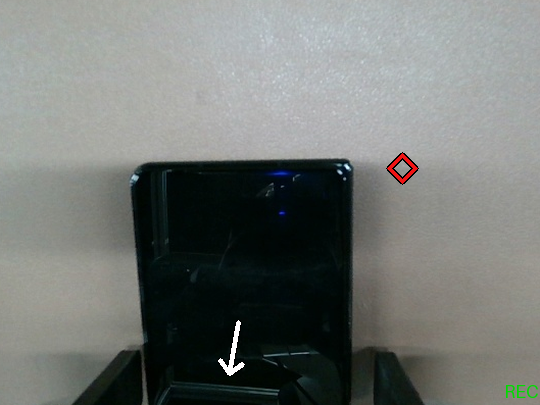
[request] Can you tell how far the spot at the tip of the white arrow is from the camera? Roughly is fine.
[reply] Roughly 13 cm from the viewpoint.
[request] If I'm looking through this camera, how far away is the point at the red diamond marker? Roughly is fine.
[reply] 13 cm, roughly.
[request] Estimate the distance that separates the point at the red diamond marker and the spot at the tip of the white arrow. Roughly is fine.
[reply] roughly 9 cm
